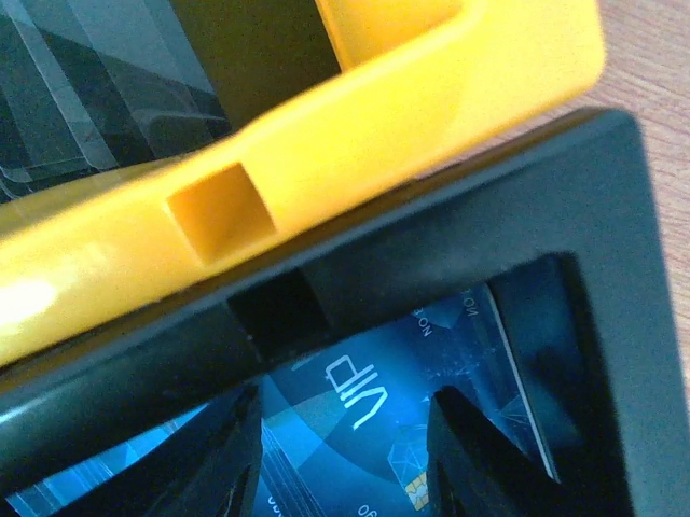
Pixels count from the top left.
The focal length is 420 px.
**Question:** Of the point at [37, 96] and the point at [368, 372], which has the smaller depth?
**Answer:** point at [37, 96]

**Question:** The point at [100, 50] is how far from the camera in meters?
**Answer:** 0.099

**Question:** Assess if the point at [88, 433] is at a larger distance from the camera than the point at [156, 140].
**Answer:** no

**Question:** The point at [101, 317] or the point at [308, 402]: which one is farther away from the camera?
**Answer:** point at [308, 402]

